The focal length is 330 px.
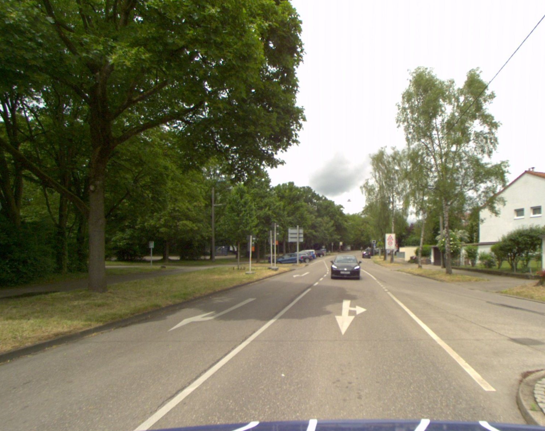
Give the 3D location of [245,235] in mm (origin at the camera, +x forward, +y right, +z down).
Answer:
(25414, -1849, 1566)

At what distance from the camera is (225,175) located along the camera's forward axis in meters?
13.8

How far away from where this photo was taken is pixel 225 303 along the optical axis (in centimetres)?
1146

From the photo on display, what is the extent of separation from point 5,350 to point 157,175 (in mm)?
10808

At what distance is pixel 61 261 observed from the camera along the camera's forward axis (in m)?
19.1

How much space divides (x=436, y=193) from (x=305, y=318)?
1841cm

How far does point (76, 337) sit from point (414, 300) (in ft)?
32.4

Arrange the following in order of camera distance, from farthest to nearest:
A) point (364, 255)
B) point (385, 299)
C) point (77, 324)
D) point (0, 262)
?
point (364, 255)
point (0, 262)
point (385, 299)
point (77, 324)

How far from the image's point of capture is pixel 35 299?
35.6ft

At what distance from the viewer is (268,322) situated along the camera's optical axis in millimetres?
8168

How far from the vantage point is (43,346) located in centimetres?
630

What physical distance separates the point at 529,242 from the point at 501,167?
5009mm

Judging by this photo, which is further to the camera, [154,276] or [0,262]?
[154,276]

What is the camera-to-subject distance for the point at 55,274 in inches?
747

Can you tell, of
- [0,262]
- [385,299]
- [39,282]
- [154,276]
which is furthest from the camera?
[154,276]

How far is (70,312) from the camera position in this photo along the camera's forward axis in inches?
352

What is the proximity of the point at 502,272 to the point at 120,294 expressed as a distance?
22652 mm

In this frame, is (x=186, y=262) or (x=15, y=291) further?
(x=186, y=262)

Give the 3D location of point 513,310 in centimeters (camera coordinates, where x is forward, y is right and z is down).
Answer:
(925, 757, 293)

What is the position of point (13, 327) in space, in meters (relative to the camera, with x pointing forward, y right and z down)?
(7.47, -5.32, 2.38)

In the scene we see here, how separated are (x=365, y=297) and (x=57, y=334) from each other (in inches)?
368

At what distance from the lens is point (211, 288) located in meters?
14.2
